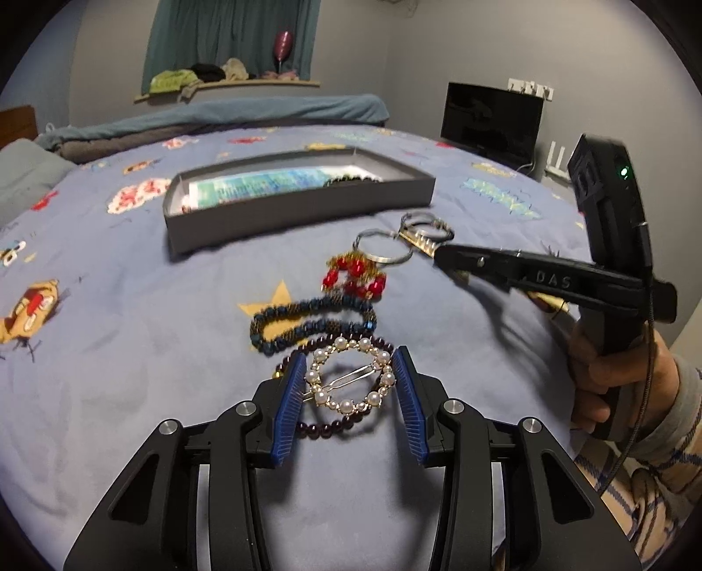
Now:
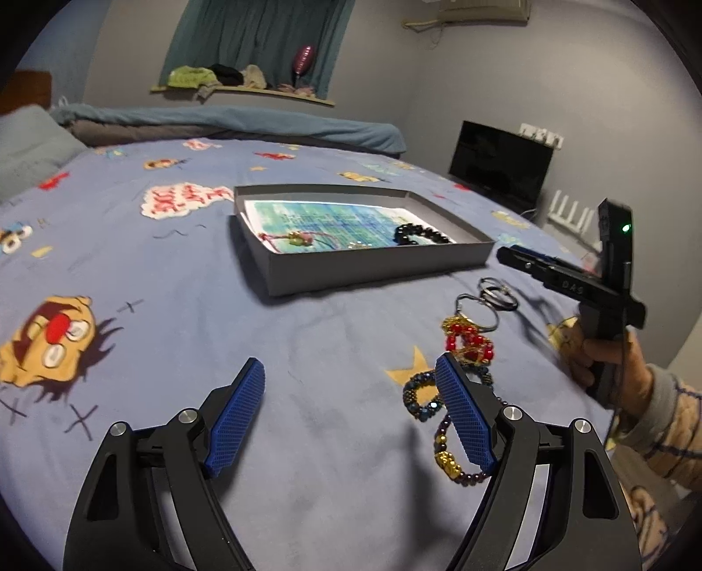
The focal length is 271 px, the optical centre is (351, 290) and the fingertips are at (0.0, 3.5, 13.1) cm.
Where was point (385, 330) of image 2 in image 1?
[260, 270]
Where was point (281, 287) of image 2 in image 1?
[180, 245]
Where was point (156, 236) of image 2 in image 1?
[112, 225]
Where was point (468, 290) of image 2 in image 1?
[385, 227]
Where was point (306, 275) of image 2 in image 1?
[201, 231]
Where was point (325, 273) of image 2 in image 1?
[220, 227]
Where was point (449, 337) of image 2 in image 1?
[329, 272]
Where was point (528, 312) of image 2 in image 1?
[462, 242]
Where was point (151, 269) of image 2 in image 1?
[101, 251]
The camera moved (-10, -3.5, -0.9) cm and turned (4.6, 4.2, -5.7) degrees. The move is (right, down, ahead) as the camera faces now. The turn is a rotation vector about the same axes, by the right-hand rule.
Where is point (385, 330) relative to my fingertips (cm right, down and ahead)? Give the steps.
Same point in image 1: (260, 270)
Lens distortion: small
Corrected for the turn = (260, 270) rotated by (-4.6, -4.2, 5.7) degrees = (239, 281)
Parallax in x = 239 - 385 = -146 px
Pixels from centre = 239 - 351 = -112 px
Depth = (focal length × move right - pixels from centre × move ahead) / parallax = (271 × (-10) - (-112) × (-0.9)) / (-146) = (-2710 - 100.8) / (-146) = -2810.8 / (-146) = 19.3 cm
Right of the camera = (x - centre x) × depth / focal length = (385 - 351) × 19.3 / 271 = 2.4 cm
Down from the camera = (y - centre y) × depth / focal length = (330 - 290) × 19.3 / 271 = 2.8 cm
Offset = (right, down, depth) - fingertips = (2.4, 2.8, 19.3) - (0.0, 3.5, 13.1) = (2.4, -0.7, 6.2) cm
Is that point where the fingertips would close? no
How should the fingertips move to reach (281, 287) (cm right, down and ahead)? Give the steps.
Same point in image 1: (180, 245)
Lens distortion: too large to triangulate
Depth by eye ≈ 18.9 cm
Right of the camera = (x - centre x) × depth / focal length = (281 - 351) × 18.9 / 271 = -4.9 cm
Down from the camera = (y - centre y) × depth / focal length = (287 - 290) × 18.9 / 271 = -0.2 cm
Offset = (right, down, depth) - fingertips = (-4.9, -0.2, 18.9) - (0.0, 3.5, 13.1) = (-4.9, -3.7, 5.8) cm
Is that point where the fingertips would close? no
